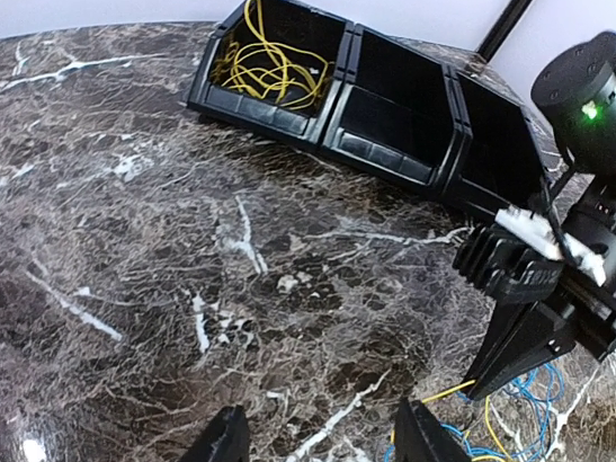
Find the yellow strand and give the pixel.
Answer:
(447,392)

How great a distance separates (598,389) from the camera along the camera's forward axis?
31.4 centimetres

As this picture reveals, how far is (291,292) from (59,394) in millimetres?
174

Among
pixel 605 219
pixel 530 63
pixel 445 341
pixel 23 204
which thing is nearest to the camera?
pixel 605 219

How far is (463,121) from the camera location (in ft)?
1.118

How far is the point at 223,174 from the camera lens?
317mm

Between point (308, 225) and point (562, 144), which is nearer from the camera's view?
point (562, 144)

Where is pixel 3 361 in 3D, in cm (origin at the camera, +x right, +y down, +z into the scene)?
(-19.0, 8.3, 18.1)

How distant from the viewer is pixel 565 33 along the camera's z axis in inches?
23.13

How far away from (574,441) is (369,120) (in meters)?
0.407

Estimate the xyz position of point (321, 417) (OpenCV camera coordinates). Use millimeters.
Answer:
(8, 122, 233)

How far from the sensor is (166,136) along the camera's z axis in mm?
318

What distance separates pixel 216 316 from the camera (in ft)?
0.819

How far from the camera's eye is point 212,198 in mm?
299

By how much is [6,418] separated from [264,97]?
13.94 inches

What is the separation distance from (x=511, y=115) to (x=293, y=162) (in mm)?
296

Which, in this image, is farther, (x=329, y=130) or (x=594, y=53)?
(x=329, y=130)

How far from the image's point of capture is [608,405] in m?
0.306
